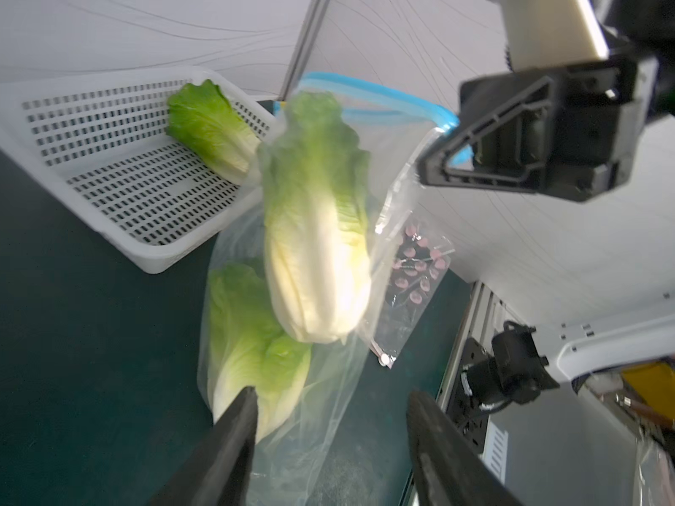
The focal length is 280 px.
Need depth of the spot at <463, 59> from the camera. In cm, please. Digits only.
58.4
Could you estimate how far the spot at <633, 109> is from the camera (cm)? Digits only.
14.2
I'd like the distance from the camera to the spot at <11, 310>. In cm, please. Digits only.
28.2
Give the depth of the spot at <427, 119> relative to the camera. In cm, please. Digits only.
15.9
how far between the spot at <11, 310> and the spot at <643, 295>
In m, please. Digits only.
1.005
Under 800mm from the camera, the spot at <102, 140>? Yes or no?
Yes.
